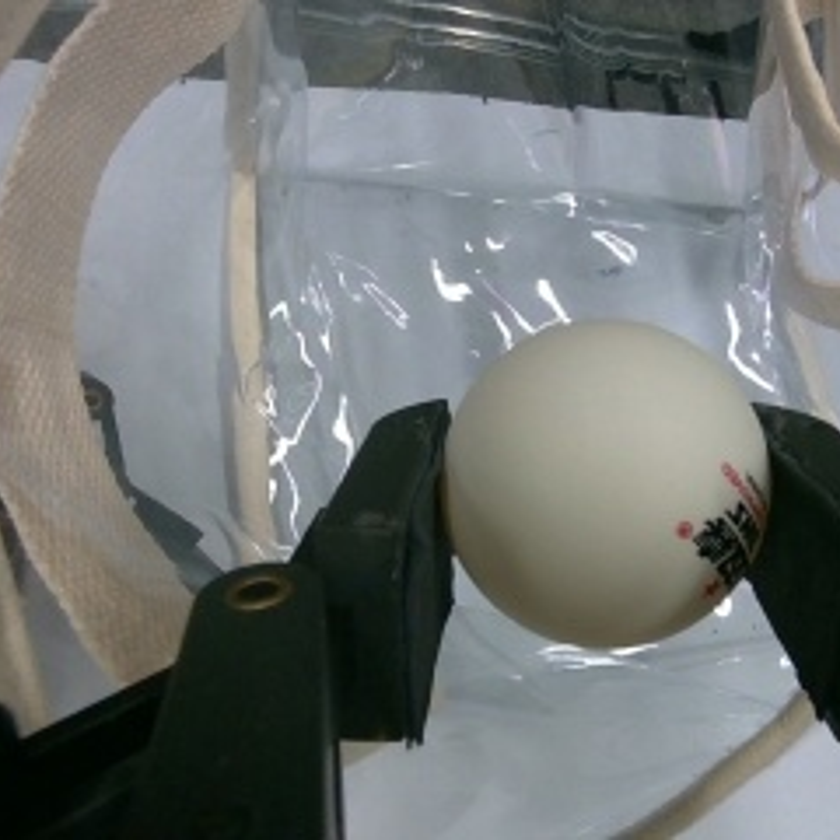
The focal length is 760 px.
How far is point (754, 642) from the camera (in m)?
0.305
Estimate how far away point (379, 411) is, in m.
0.289
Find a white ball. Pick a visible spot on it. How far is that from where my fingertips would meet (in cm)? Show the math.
Where the fingertips would meet: pixel (594, 463), depth ≈ 11.2 cm
White ball: pixel (603, 481), depth ≈ 7.8 cm
Ahead = object depth - fingertip depth = 7.8 - 11.2 = -3.4 cm
Right of the fingertips ≈ -0.2 cm
Down from the fingertips ≈ 0.0 cm
Straight-line distance = √(ahead² + right² + down²) = √((-3.4)² + (-0.2)² + 0.0²) = 3.4 cm
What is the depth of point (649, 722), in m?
0.283
